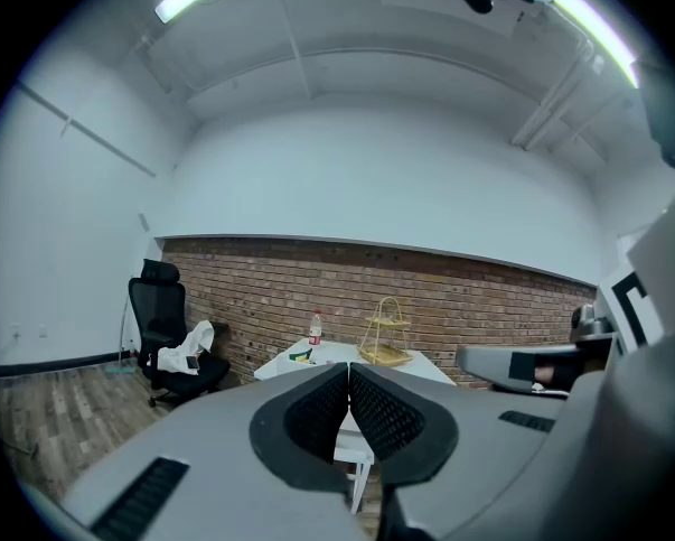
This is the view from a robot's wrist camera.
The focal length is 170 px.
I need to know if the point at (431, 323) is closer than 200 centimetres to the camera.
yes
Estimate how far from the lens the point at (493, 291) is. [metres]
0.966 metres
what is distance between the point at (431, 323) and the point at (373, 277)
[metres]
0.506 metres
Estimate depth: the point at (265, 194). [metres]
1.179 metres
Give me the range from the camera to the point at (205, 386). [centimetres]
76.0 centimetres
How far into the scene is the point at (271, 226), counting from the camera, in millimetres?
1127 millimetres
